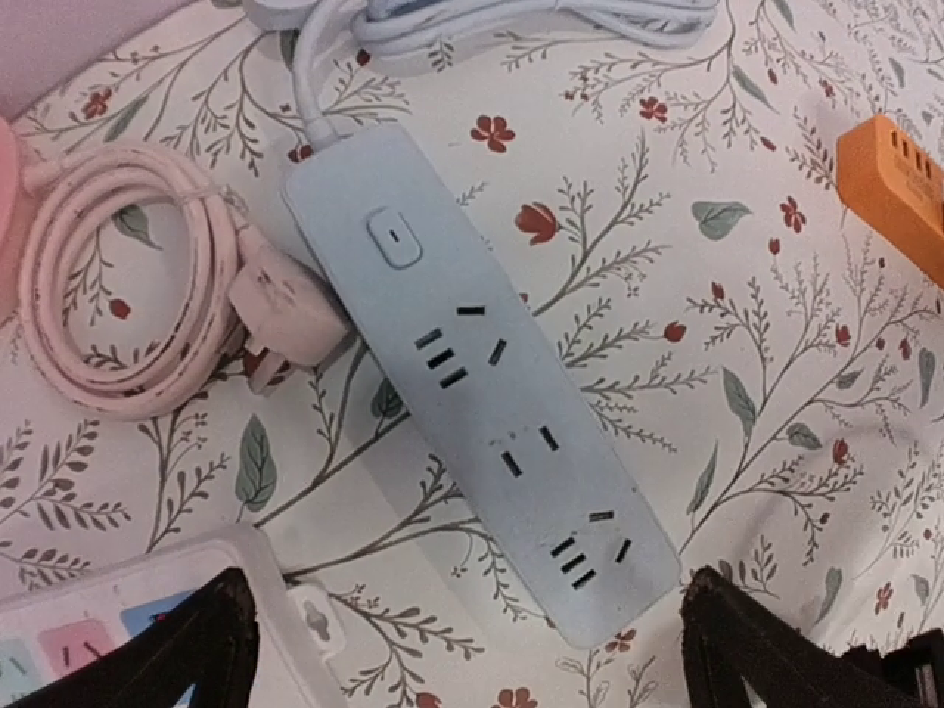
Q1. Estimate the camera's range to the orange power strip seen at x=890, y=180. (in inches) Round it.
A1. Looks like 7 inches.

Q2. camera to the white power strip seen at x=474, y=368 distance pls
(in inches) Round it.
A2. Close to 5 inches.

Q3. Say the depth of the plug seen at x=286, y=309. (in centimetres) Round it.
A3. It's roughly 13 centimetres from the lens.

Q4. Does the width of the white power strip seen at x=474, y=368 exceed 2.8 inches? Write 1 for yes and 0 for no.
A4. 0

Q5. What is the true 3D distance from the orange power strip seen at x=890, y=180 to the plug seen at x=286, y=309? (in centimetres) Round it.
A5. Around 26 centimetres.

